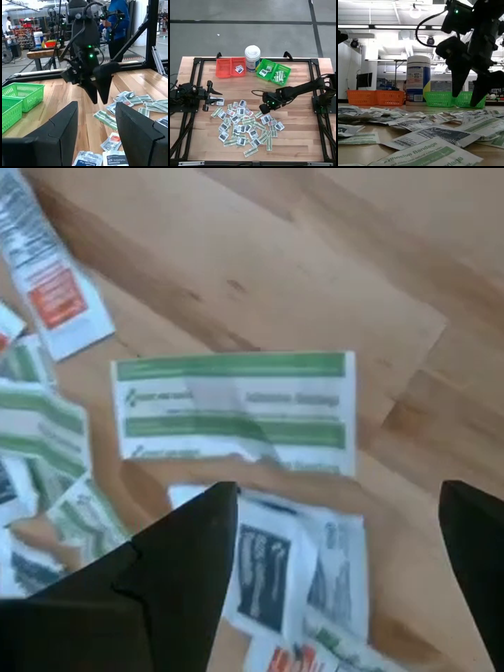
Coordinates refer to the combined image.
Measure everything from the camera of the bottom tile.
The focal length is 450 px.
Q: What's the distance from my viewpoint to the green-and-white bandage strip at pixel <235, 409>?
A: 5.6 in from the camera.
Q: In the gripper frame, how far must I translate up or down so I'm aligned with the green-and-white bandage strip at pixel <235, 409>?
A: Shift 0.4 in up to line up.
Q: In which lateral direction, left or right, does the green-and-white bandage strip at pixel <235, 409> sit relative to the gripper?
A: It's left for the green-and-white bandage strip at pixel <235, 409>.
